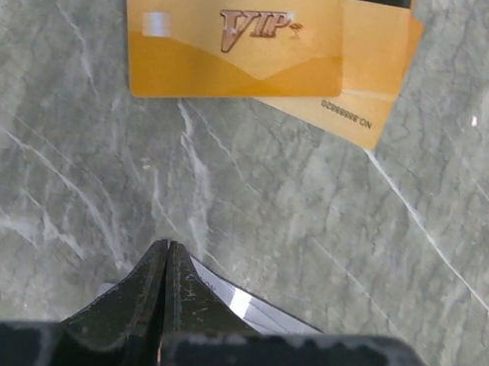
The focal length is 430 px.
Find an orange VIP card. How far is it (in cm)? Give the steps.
Position in the image: (236, 21)
Opposite edges: (128, 29), (342, 29)
Apparent size = 342 - 128 = 214 px
Real size ≈ 8.5 cm
Depth = focal length × real size / apparent size = 430 × 8.5 / 214 = 17.1 cm
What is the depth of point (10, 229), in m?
0.161
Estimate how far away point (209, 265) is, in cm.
17.7
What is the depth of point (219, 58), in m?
0.162
